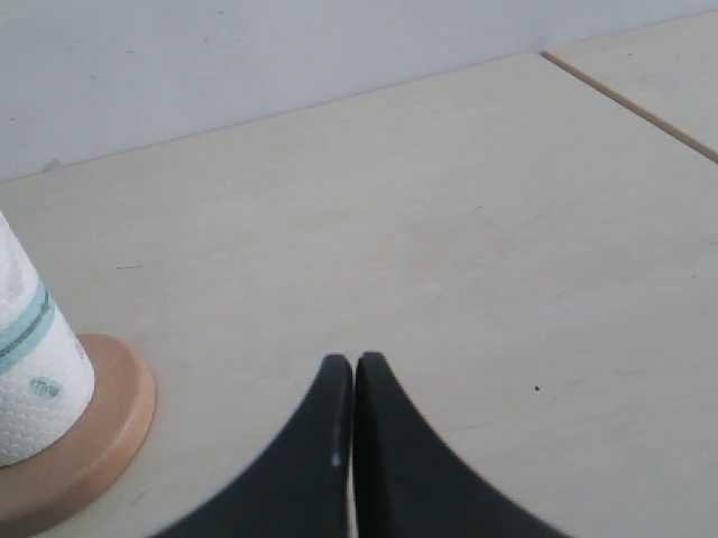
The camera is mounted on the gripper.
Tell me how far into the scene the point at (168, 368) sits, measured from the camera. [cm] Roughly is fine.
36 centimetres or so.
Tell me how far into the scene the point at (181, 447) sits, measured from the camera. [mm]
309 millimetres from the camera.
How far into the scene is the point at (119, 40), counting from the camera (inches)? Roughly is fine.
Roughly 23 inches.
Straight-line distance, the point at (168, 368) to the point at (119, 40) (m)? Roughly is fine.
I get 0.38 metres.
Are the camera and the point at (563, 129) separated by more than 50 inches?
No
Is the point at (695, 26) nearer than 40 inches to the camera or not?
Yes
